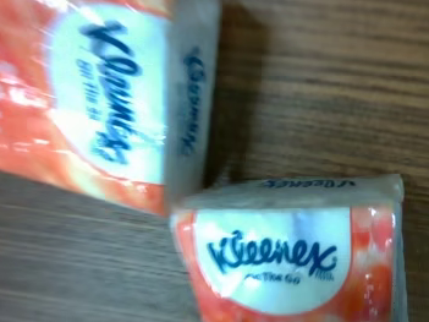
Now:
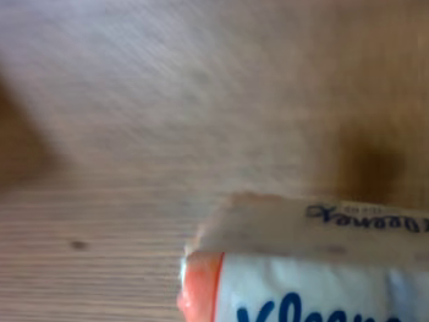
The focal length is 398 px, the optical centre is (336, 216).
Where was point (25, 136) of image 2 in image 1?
out of view
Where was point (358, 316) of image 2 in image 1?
moved
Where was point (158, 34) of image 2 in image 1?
out of view
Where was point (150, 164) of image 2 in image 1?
out of view
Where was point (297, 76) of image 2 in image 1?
out of view
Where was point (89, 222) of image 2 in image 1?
out of view
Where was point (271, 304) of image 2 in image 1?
moved
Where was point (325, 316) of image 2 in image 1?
moved
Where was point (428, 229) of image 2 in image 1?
on the gripper
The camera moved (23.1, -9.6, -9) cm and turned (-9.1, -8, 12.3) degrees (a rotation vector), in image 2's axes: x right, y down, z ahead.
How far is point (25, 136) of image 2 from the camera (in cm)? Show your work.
Same point in image 1: out of view, so can't triangulate
Depth by eye ≈ 11.6 cm
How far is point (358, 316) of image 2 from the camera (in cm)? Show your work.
Same point in image 1: it moved, so can't triangulate
Depth by eye ≈ 5.6 cm
